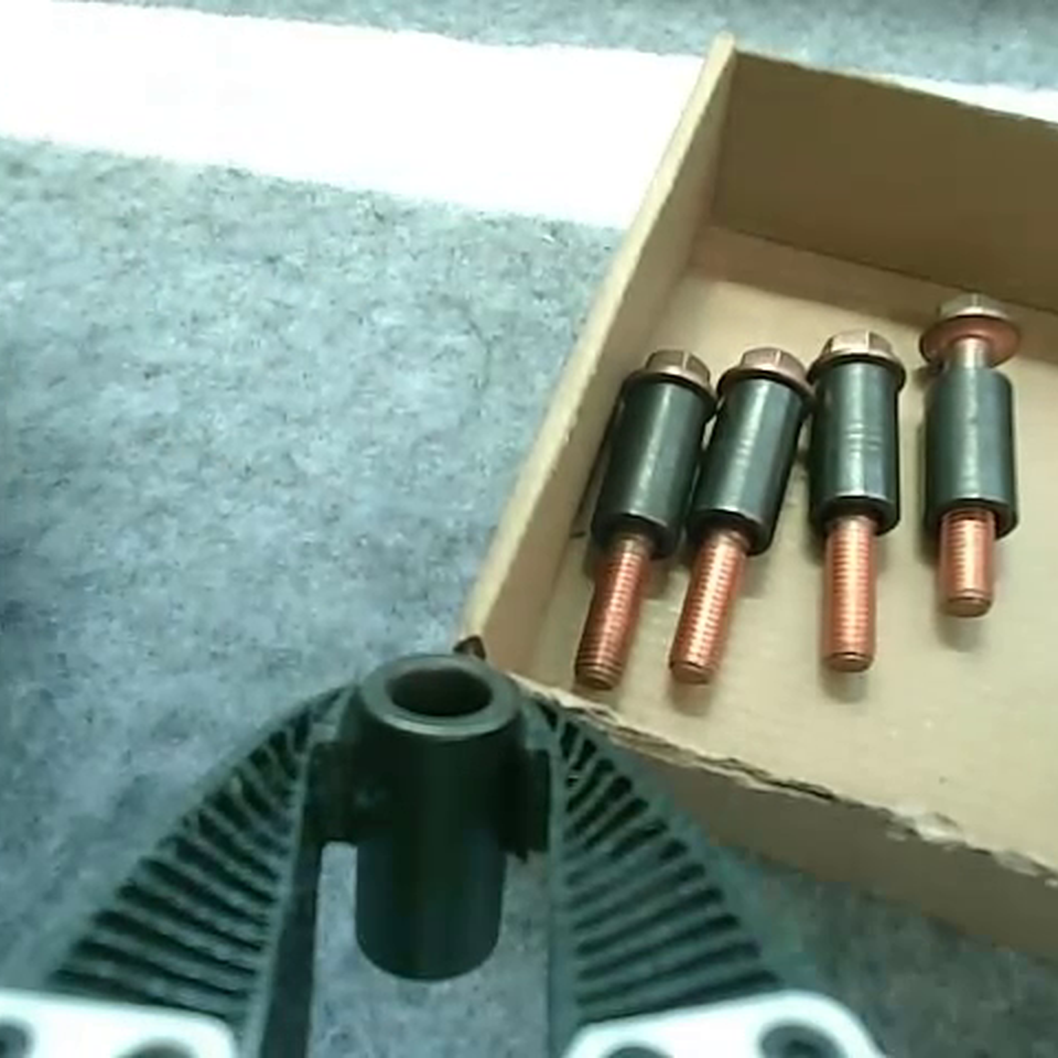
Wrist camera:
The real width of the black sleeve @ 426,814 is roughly 2.2 centimeters.
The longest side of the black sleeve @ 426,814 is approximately 3.9 centimeters.
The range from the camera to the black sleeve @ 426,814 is 11.3 centimeters.
